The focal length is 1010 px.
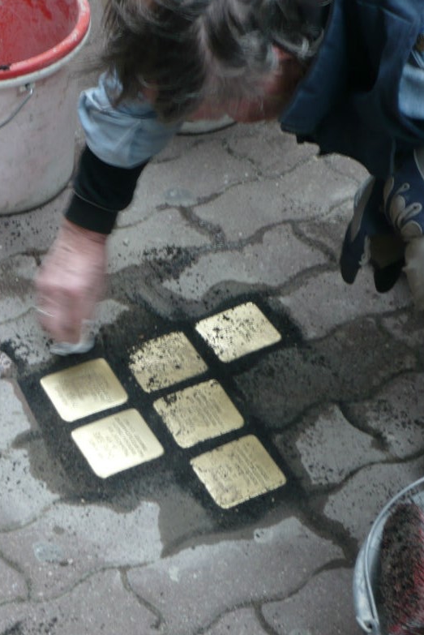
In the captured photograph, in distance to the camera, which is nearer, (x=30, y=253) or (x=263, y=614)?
(x=263, y=614)

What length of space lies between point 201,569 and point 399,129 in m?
0.89

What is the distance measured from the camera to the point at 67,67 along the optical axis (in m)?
2.33

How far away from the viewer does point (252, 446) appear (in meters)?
2.11

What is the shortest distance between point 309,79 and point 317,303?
99 cm

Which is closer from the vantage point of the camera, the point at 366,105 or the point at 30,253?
the point at 366,105

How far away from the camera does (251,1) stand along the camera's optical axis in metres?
1.35

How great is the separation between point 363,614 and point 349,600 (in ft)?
1.35

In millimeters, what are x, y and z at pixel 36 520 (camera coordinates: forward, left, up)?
(1954, 339, -392)

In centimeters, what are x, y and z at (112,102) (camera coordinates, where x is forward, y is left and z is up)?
(170, 17, 36)

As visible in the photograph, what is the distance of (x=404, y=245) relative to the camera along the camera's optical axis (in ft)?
6.83

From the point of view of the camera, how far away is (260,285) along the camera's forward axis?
243 cm

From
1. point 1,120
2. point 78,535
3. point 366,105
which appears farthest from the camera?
point 1,120

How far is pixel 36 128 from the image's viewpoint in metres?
2.37

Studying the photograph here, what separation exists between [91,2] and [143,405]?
161 centimetres

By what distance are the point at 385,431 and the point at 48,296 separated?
780mm

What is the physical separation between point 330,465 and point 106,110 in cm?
85

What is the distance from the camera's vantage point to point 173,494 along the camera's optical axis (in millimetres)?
2019

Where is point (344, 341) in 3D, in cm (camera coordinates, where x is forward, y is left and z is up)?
(232, -30, -6)

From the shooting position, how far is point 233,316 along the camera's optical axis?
235 cm

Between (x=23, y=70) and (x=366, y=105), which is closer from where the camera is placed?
(x=366, y=105)

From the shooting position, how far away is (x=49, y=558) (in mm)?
1898

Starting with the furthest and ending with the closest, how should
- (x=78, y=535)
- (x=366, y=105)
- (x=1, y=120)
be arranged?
(x=1, y=120), (x=78, y=535), (x=366, y=105)
